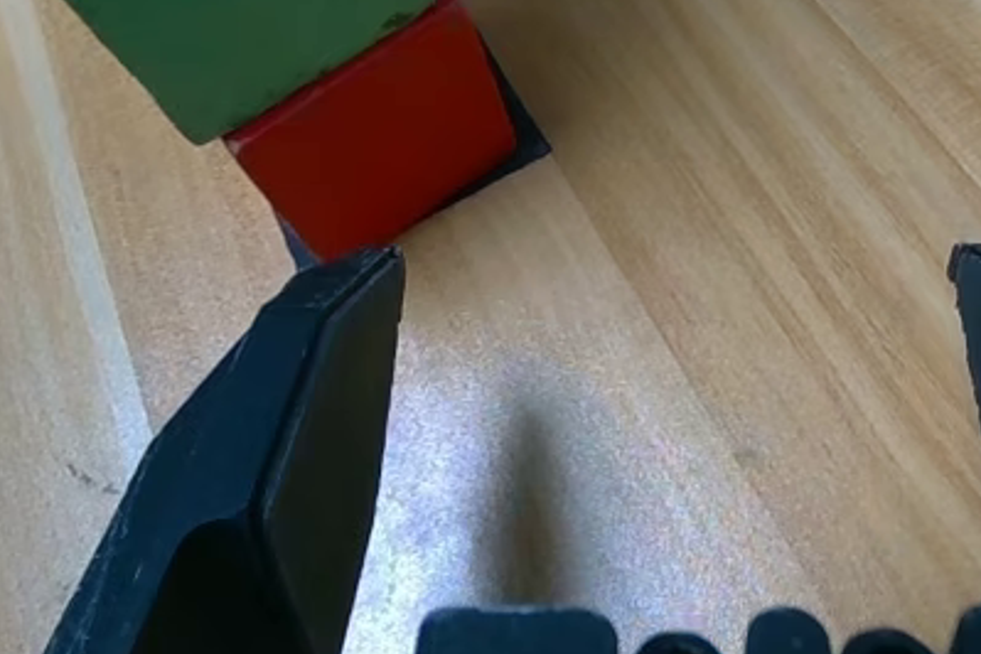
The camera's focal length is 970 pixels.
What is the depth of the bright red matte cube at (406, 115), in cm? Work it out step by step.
Physical size ≈ 4.1 cm
Endpoints: (284, 217), (487, 50)
Size in the image = √((487 − 284)² + (217 − 50)²) = 263 px
Depth = focal length × physical size / size in the image = 970 × 4.1 / 263 = 15.1 cm
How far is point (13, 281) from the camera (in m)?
0.175
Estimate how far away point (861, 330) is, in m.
0.149
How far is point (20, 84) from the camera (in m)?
0.200
